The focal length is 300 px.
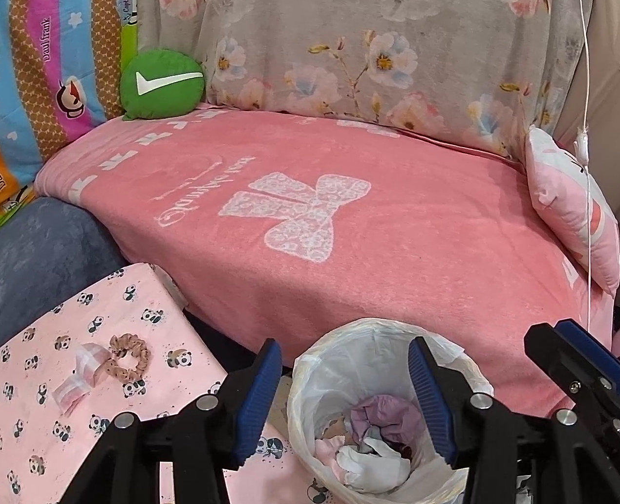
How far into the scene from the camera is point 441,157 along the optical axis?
741 millimetres

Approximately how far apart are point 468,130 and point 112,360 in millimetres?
988

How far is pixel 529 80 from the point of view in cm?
55.8

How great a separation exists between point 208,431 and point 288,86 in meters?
1.034

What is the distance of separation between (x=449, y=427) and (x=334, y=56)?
3.135 feet

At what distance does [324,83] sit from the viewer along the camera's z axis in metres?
0.853

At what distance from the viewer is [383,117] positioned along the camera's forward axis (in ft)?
2.826

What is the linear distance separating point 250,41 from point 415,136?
0.640 m

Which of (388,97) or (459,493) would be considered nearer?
(459,493)

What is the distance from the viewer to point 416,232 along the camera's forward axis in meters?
0.492

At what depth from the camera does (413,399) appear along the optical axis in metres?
0.425

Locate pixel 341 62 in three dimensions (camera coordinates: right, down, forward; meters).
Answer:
(0.079, -0.576, 0.779)

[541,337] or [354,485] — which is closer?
[541,337]

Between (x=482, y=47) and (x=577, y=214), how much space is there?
0.514 m

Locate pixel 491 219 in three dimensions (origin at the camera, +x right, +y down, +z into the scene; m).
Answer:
(0.364, -0.071, 0.529)

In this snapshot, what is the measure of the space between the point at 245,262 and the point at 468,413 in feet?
1.274

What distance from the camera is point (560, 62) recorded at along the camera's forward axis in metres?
0.466

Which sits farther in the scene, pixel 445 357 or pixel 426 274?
pixel 426 274

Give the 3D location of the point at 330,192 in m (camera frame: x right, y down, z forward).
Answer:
(0.037, -0.113, 0.569)

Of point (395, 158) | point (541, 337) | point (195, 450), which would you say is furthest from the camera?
point (395, 158)

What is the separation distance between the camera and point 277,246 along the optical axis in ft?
1.448

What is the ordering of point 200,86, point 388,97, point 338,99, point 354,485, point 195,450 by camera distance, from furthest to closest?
1. point 200,86
2. point 338,99
3. point 388,97
4. point 354,485
5. point 195,450

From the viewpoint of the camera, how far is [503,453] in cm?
5.1
